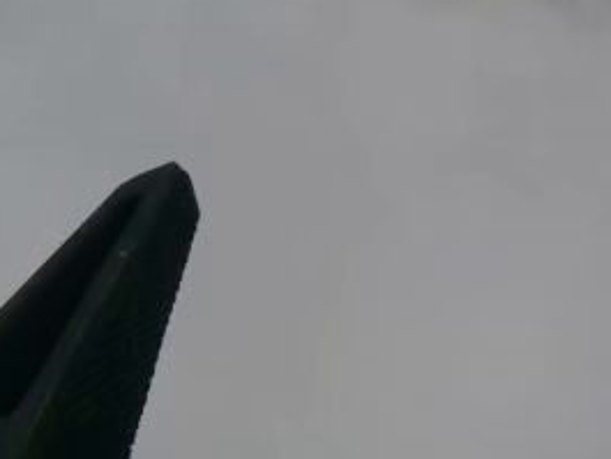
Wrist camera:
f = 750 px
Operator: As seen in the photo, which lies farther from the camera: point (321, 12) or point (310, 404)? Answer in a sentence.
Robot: Of the pair point (321, 12) and point (310, 404), the one farther out is point (321, 12).
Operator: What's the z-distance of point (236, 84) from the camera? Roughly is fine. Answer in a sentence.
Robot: From the viewpoint of this photo, point (236, 84) is 390 millimetres away.
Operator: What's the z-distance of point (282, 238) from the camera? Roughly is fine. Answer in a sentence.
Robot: The camera depth at point (282, 238) is 309 millimetres.
